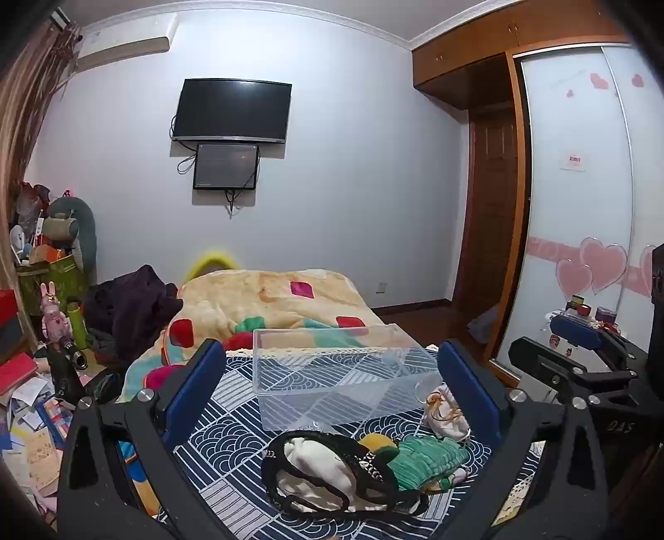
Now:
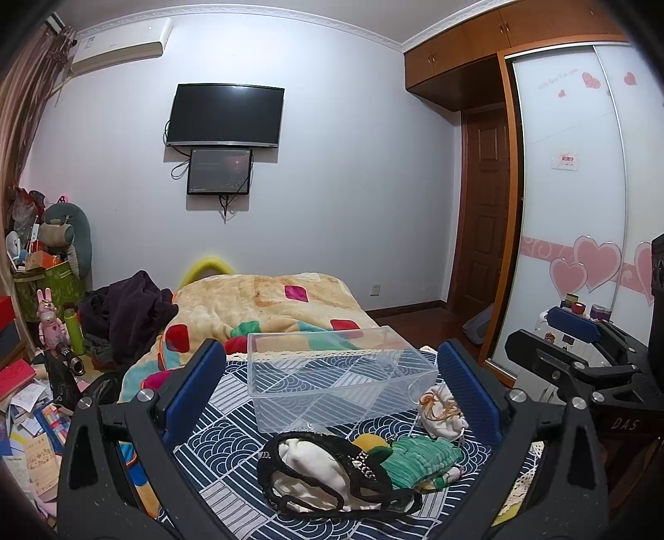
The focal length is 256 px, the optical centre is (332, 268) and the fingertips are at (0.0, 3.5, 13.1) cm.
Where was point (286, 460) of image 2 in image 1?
[291, 460]
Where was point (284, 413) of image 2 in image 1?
[289, 410]
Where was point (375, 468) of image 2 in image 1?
[382, 469]
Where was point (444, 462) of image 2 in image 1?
[450, 463]
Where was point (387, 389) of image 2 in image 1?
[393, 388]
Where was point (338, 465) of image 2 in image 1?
[344, 465]
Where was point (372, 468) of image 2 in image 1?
[379, 468]
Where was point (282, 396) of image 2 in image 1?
[287, 393]
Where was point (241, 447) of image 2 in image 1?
[245, 445]
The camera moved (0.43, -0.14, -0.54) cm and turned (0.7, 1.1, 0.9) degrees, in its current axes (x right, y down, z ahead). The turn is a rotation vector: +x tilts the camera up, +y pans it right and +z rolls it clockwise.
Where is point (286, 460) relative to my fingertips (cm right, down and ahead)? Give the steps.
Match in image 1: (291, 460)
Lens distortion: too large to triangulate
Depth: about 18.2 cm
Right of the camera: about -4.3 cm
Down from the camera: about 17.5 cm
Offset = (right, down, depth) - fingertips = (-4.3, 17.5, 18.2) - (0.0, 3.5, 13.1) = (-4.3, 14.0, 5.1) cm
Between the fingers? no
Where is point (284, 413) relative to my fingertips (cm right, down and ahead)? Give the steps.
Match in image 1: (289, 410)
Lens distortion: too large to triangulate
Depth: about 26.7 cm
Right of the camera: about -5.7 cm
Down from the camera: about 17.2 cm
Offset = (right, down, depth) - fingertips = (-5.7, 17.2, 26.7) - (0.0, 3.5, 13.1) = (-5.7, 13.7, 13.6) cm
Between the fingers? no
